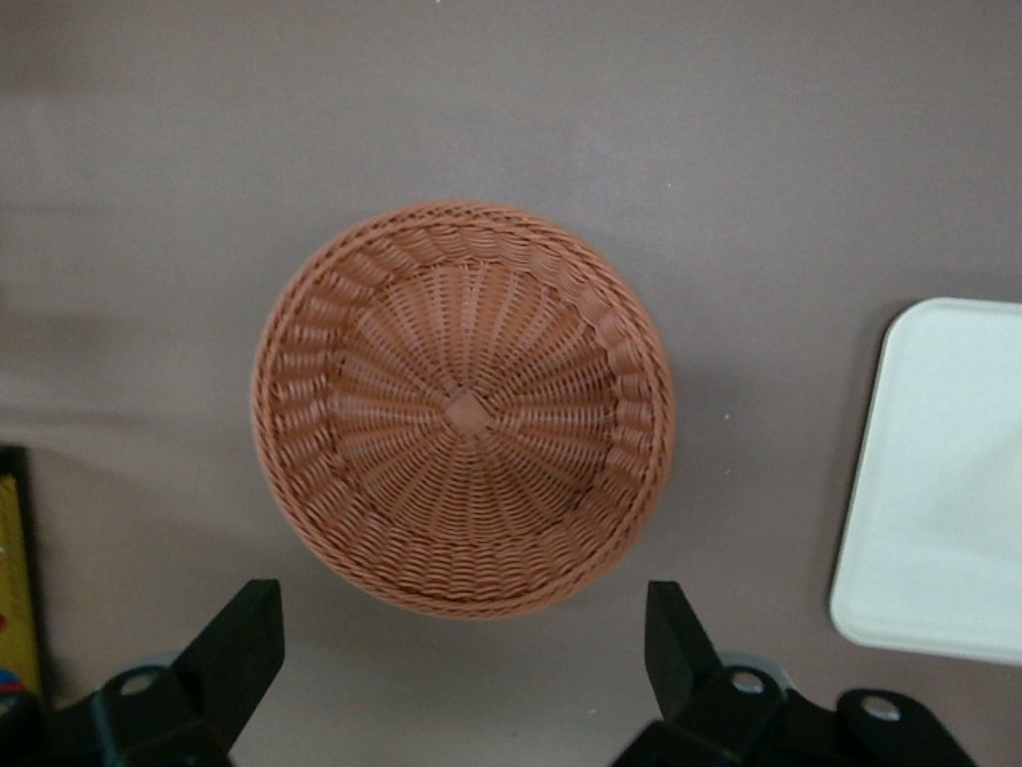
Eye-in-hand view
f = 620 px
Q1. Determine whether the basket is narrower than 20 centimeters. Answer in JSON.
A1. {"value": false}

